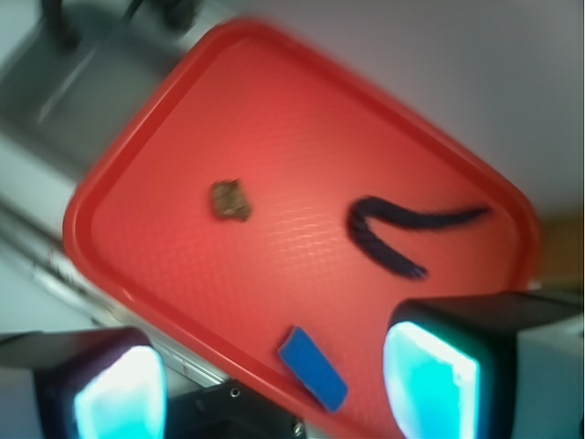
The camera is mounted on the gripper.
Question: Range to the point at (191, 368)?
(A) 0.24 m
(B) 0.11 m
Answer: (A) 0.24 m

